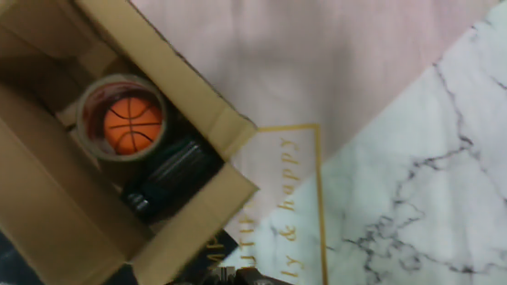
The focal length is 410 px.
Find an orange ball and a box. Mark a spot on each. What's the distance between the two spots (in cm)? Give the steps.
Orange ball: pixel (133, 119), depth ~ 38.6 cm
Box: pixel (26, 50), depth ~ 36.8 cm
Gap across the image ~ 10.8 cm
Depth gap = 38.6 - 36.8 = 1.8 cm
Distance = sqrt(gap across the image**2 + depth gap**2) = sqrt(10.8**2 + 1.8**2) = 10.9 cm
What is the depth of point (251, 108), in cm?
44.6
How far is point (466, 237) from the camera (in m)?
0.436
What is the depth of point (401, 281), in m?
0.433
